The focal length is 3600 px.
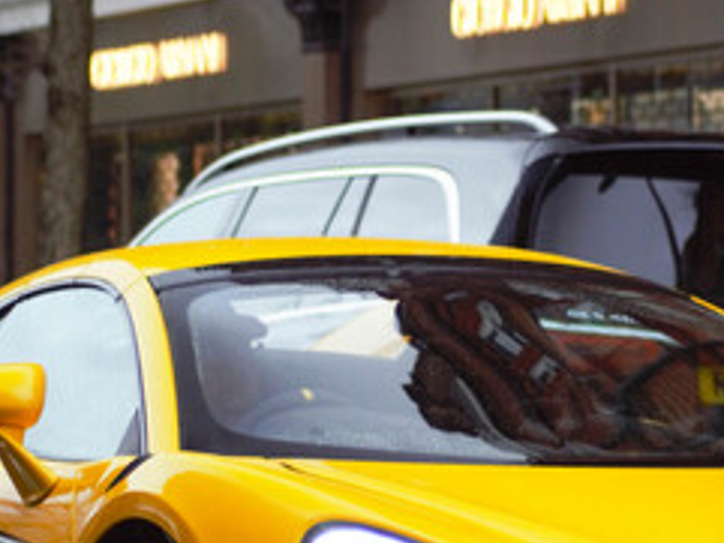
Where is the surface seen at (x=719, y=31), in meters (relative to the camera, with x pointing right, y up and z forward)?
(2.38, 1.60, 24.03)

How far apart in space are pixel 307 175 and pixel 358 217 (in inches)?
25.2

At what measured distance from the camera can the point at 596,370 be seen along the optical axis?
6940 millimetres

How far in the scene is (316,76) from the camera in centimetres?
2797

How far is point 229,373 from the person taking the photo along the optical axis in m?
6.83

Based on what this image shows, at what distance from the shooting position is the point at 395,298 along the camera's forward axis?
714 centimetres

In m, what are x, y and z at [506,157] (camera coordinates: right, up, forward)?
(0.43, 0.34, 10.71)

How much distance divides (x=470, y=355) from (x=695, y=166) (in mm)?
4071

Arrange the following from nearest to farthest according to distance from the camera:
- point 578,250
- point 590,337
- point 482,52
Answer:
point 590,337
point 578,250
point 482,52

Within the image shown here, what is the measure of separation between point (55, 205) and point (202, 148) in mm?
8725

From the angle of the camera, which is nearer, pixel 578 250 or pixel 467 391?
pixel 467 391

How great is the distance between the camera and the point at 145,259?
739 cm

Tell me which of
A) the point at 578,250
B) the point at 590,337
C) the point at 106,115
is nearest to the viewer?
the point at 590,337

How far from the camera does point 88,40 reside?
21.4 metres

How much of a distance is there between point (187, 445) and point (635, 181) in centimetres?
439

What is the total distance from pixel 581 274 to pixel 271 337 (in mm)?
908

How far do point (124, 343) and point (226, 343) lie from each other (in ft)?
0.79

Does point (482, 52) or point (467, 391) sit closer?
point (467, 391)

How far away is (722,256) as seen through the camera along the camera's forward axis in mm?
10747

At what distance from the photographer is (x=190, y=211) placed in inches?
513

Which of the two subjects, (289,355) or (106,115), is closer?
(289,355)

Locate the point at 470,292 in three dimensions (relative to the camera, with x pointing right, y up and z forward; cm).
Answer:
(22, -4, 725)

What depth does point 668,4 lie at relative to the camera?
24.5 metres
